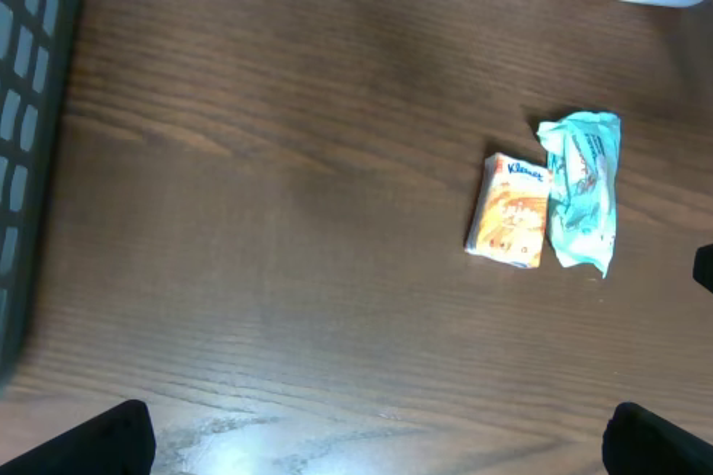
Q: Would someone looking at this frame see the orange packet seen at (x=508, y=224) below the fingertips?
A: no
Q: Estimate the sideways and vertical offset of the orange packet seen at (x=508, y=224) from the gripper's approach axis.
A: right 9.2 centimeters, down 5.1 centimeters
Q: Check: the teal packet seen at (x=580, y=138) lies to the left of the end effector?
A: no
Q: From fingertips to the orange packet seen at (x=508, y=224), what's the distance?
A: roughly 26.2 centimeters
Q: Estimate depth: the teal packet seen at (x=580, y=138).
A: roughly 33.8 centimeters
